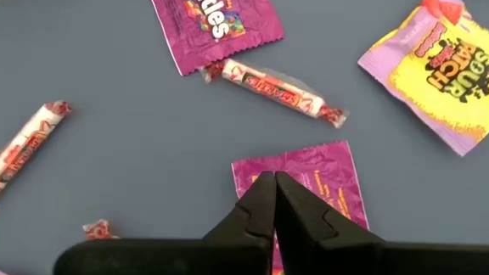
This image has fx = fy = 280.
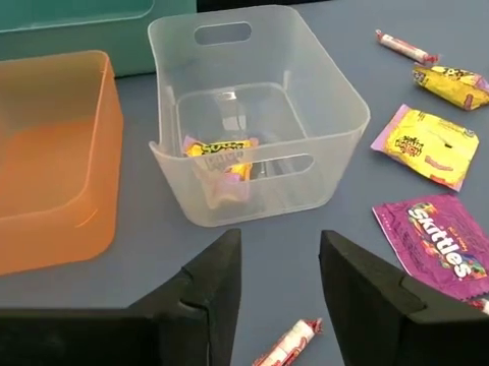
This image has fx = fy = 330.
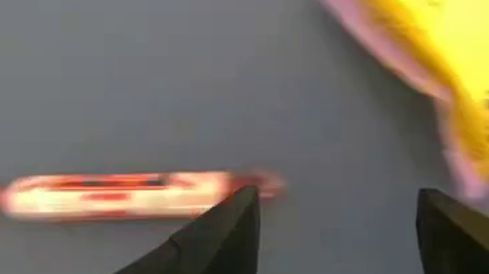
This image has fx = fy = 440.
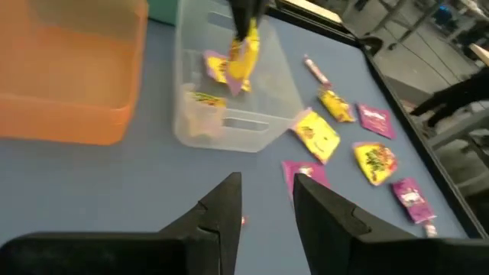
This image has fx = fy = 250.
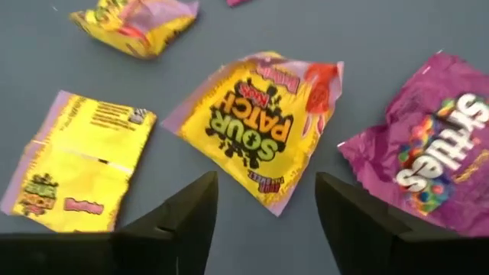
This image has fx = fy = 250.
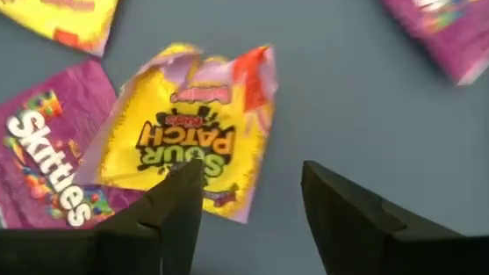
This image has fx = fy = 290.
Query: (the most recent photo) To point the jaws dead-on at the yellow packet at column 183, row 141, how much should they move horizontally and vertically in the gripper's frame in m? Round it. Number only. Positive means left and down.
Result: [0.03, -0.01]
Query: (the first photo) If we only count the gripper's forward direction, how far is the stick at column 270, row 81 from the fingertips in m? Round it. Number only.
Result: 0.07
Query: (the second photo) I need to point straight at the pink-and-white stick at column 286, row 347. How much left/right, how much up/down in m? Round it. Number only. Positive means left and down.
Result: [-0.01, 0.10]
